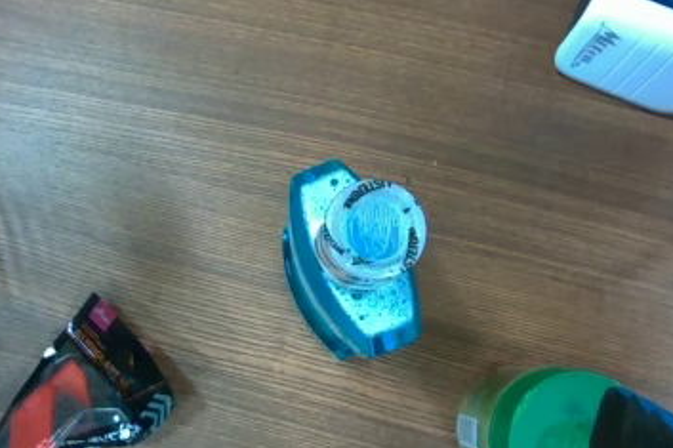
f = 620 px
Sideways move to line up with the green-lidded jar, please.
Right 10.3 cm
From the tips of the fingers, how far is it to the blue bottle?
9.8 cm
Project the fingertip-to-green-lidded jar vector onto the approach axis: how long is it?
12.4 cm
